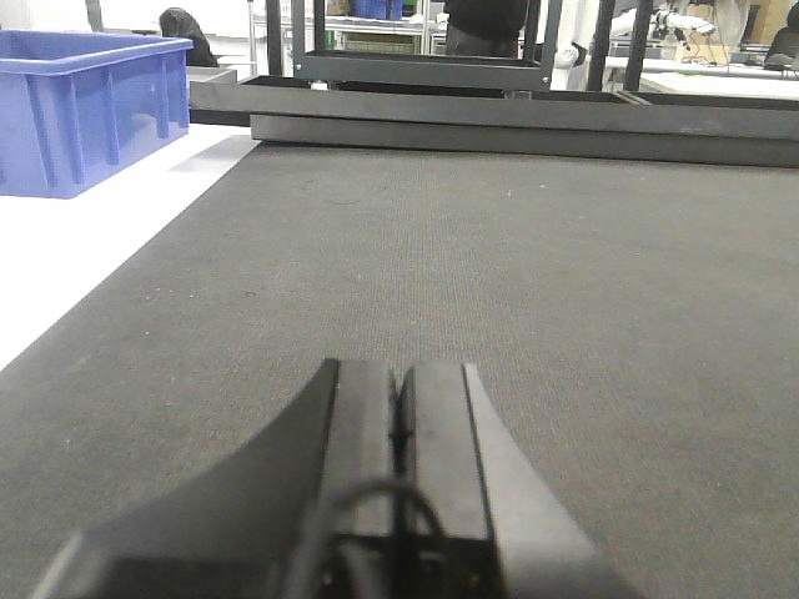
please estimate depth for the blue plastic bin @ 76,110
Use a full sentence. The scene depth at the blue plastic bin @ 76,110 is 78 cm.
